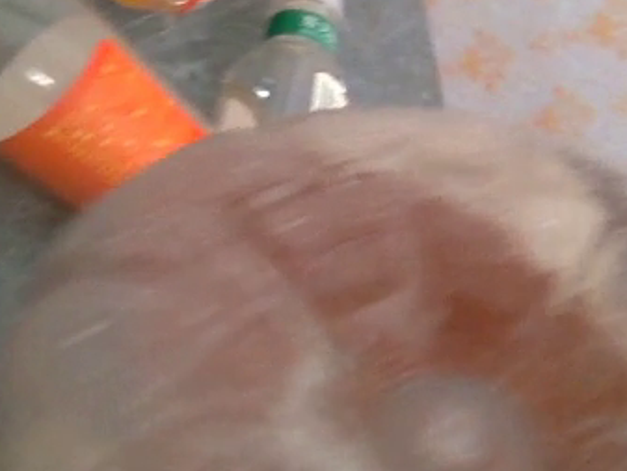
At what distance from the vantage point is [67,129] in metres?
0.24

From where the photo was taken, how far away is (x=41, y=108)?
0.24m

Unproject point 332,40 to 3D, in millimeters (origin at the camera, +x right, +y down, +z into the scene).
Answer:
(10, -107, 396)

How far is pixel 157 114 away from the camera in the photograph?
0.840 feet

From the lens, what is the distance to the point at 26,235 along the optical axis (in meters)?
0.28

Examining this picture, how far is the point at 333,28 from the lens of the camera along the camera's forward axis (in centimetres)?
40.0

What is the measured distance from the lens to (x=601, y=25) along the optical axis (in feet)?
2.03

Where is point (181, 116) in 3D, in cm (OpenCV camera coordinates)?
(-4.8, -4.4, 26.8)

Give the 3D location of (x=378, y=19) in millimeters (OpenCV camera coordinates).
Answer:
(52, -172, 572)

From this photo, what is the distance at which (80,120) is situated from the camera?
23.9 cm

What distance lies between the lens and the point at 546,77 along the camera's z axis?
649 millimetres

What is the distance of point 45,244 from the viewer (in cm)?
28.4
